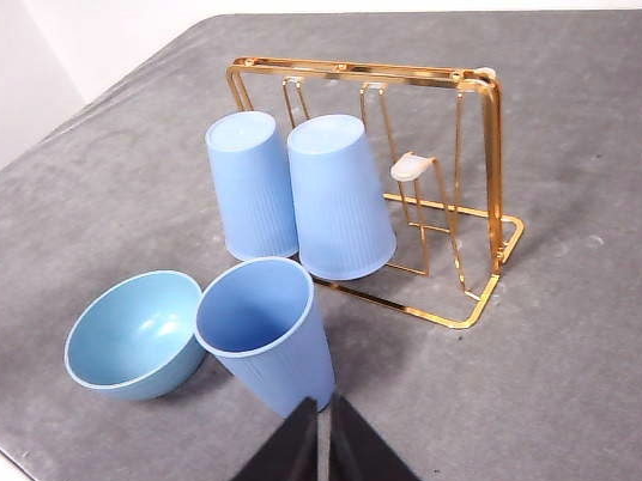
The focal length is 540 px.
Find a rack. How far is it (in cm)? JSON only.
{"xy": [491, 193], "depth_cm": 38.0}
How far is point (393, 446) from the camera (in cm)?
37.3
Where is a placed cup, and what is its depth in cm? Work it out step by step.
Location: (265, 329)
Edge pixels: (243, 262), (279, 415)
Size in the image = sqrt((279 - 243)^2 + (415 - 262)^2) = 157 px
Actual size ≈ 11.5 cm
Distance = focal length * actual size / size in the image = 540 * 11.5 / 157 = 39.6 cm
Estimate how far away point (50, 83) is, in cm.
134.7
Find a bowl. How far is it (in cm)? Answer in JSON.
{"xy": [134, 336], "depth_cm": 49.1}
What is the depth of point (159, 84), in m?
0.901
